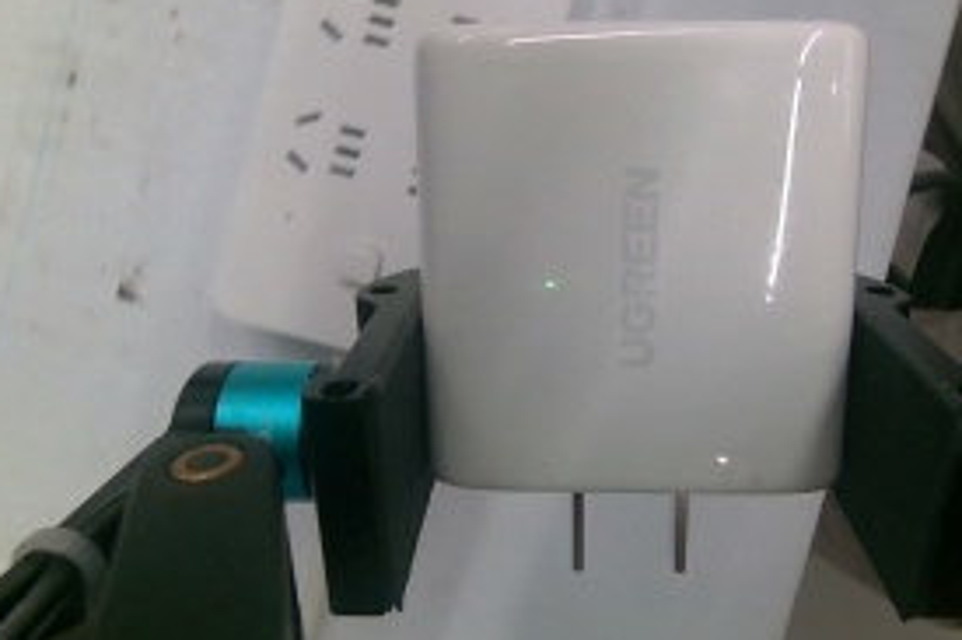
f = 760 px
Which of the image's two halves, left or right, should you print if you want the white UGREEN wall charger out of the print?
left

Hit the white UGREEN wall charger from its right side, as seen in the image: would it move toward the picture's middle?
yes

